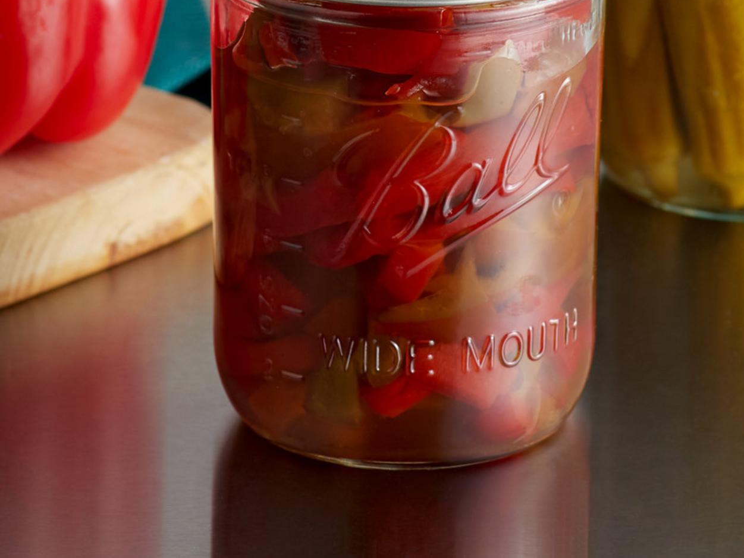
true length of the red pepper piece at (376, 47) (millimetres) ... 24
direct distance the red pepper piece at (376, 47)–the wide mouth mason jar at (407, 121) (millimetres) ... 17
